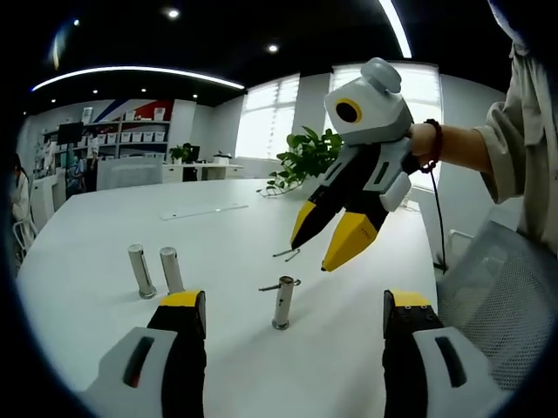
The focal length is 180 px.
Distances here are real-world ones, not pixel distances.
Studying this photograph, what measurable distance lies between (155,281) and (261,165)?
355.7cm

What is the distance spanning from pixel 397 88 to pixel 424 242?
20.25 inches

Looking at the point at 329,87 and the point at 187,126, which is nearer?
the point at 329,87

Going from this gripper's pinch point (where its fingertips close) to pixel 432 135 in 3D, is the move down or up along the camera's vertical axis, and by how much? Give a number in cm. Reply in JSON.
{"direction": "up", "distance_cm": 14.7}

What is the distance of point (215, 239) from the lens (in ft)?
1.119

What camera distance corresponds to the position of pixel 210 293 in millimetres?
198

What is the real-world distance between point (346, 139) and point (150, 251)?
0.344m

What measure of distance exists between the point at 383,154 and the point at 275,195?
0.726m

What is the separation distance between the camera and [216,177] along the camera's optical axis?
332.2cm

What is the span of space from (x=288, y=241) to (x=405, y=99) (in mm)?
2606

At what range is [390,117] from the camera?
0.126 metres

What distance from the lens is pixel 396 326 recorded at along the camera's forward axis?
0.065 metres

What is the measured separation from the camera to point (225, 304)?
186 mm

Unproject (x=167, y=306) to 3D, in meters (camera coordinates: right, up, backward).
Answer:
(-0.064, -0.049, -0.071)

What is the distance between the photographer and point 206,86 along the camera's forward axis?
152.80 inches

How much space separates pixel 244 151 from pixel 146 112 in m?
3.292

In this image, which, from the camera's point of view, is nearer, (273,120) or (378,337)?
(378,337)

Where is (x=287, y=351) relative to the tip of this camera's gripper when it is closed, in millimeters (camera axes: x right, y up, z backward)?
(-7, -72, -21)

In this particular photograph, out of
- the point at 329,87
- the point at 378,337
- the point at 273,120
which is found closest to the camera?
the point at 378,337

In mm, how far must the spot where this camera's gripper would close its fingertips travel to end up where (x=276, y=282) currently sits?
137

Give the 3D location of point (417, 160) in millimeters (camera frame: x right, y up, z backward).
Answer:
(146, 60, -172)

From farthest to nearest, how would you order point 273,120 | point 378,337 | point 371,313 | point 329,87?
point 273,120 → point 329,87 → point 371,313 → point 378,337

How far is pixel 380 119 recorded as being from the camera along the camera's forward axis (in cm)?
13.0

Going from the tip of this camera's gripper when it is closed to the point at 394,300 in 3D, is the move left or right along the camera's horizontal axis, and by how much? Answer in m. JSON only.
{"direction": "right", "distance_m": 0.055}

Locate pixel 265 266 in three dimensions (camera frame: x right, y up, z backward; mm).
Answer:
(-40, -86, -279)

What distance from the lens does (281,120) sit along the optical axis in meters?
3.228

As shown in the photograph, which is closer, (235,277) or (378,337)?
(378,337)
